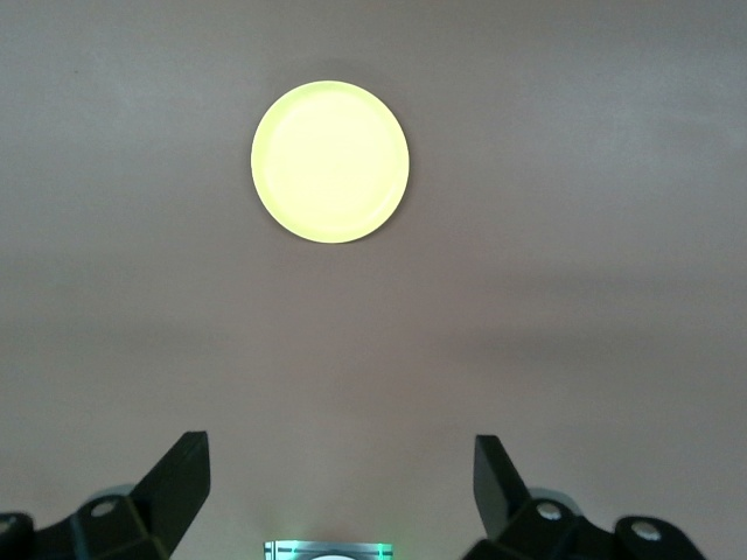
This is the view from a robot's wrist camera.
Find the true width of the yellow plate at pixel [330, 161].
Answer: Roughly 18.7 cm.
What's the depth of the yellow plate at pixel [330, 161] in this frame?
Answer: It's roughly 54.5 cm from the lens.
